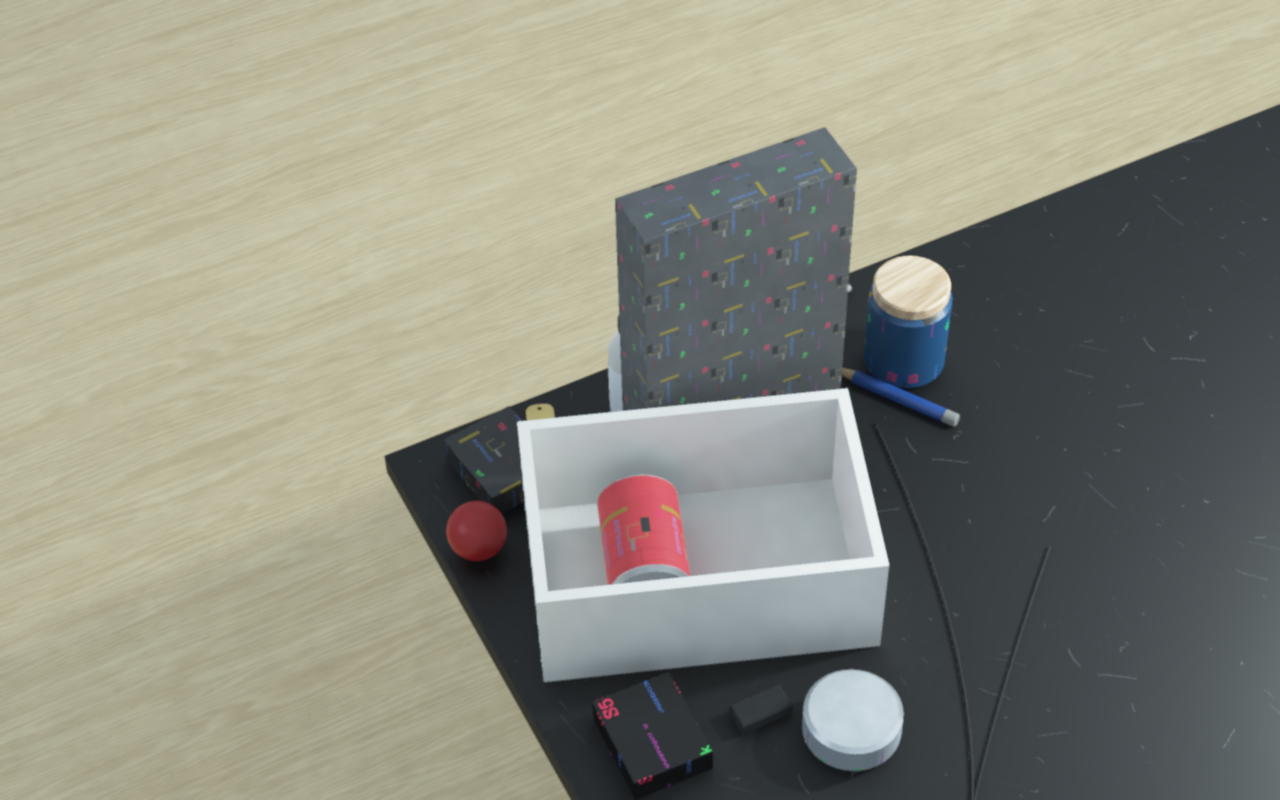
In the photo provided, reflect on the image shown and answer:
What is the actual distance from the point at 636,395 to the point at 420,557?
1.01 meters

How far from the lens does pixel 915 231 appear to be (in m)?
3.38

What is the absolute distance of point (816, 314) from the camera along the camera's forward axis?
204.9cm

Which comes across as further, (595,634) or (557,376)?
(557,376)

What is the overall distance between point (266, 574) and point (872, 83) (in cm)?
129.2

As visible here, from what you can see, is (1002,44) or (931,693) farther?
(1002,44)

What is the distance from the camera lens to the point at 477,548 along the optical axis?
2.03 meters

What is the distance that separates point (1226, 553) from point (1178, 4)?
186.6 centimetres

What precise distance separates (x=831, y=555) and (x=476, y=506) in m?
0.33

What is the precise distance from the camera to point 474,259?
11.017 ft

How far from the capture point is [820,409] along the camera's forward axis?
203.8 cm

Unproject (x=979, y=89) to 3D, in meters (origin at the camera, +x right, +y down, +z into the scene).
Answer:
(0.541, -0.495, 3.583)

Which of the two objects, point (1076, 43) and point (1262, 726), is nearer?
point (1262, 726)

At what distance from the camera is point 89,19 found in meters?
3.73

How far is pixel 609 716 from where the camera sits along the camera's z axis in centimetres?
192.2

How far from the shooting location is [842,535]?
207.5cm

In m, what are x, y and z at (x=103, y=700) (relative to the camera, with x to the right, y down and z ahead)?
(-0.683, 0.382, 2.862)

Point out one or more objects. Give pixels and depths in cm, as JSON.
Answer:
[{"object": "jar", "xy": [908, 322], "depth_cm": 212.0}]
